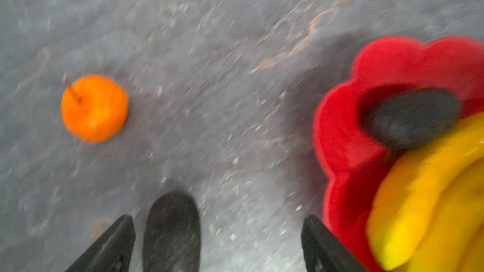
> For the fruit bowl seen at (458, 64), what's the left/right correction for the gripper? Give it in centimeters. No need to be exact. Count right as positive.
25
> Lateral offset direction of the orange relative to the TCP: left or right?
left
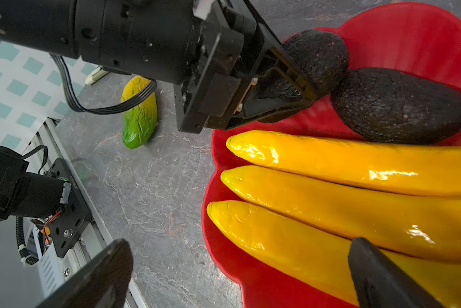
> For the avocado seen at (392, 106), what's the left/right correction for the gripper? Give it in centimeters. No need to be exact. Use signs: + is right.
11
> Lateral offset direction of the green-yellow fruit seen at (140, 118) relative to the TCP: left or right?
left
